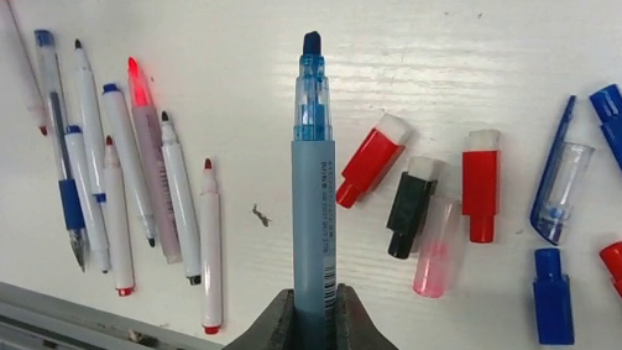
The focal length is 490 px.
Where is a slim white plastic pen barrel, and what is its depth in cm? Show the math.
Location: (172, 150)
Endpoints: (166, 112), (197, 284)
Size in the image = √((197 − 166)² + (284 − 112)²) = 175 px
True size ≈ 8.7 cm
Depth = focal length × true size / size in the image = 490 × 8.7 / 175 = 24.4 cm
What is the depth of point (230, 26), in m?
0.221
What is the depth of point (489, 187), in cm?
17.2
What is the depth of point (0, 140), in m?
0.310
